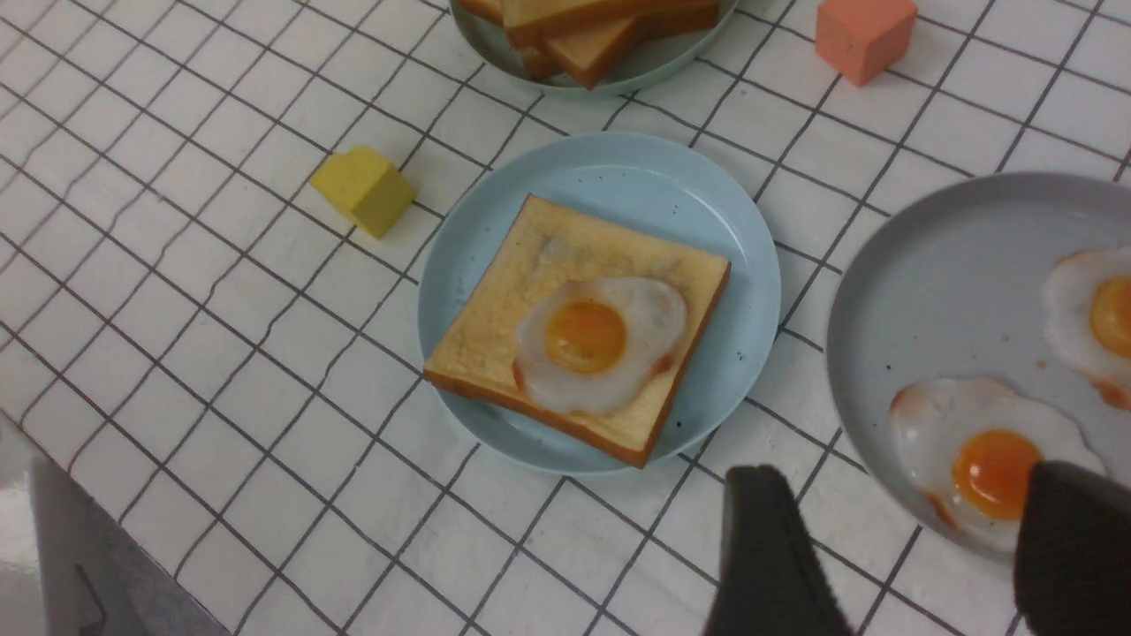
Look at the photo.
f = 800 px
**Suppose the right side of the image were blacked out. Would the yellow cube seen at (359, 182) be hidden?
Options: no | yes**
no

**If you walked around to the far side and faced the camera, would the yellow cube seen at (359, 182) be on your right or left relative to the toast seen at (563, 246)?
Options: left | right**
right

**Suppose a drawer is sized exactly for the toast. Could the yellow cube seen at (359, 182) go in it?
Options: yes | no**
yes

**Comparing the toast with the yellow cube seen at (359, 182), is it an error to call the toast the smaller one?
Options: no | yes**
yes

